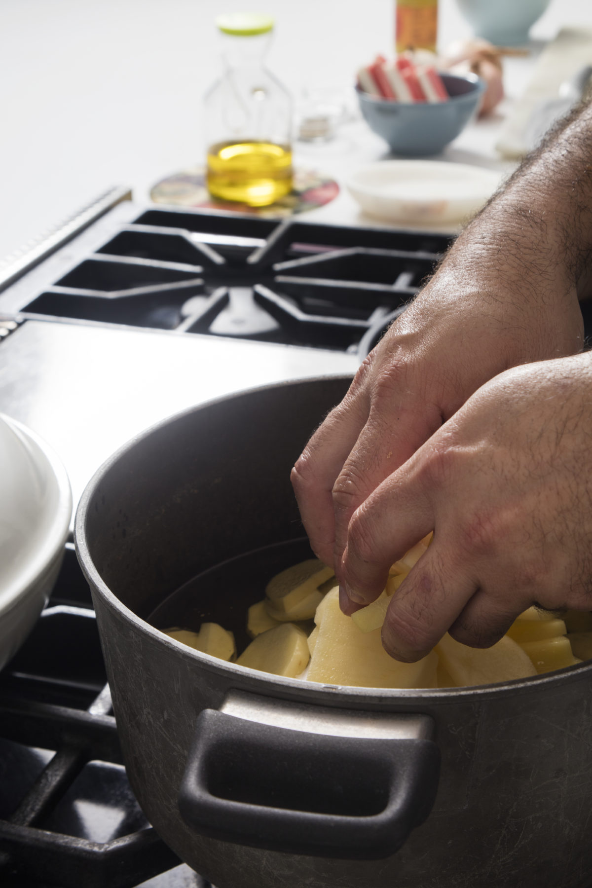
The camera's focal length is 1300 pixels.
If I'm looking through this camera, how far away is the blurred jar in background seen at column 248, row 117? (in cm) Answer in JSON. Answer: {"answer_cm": 136.8}
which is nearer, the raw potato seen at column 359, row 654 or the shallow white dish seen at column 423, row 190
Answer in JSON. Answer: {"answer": "raw potato"}
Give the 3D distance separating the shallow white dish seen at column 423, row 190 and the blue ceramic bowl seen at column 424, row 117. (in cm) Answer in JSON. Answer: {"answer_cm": 16.2}
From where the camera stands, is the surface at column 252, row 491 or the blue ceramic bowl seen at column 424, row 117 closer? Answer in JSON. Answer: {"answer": "surface at column 252, row 491"}
